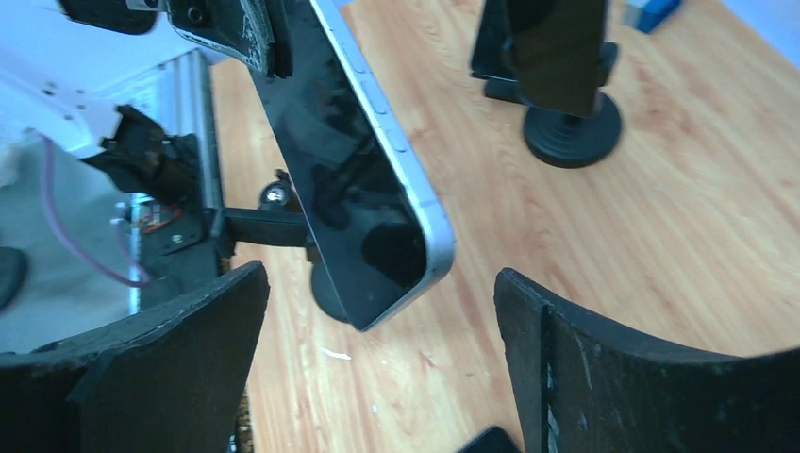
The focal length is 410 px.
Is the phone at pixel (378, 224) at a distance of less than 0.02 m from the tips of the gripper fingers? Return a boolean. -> false
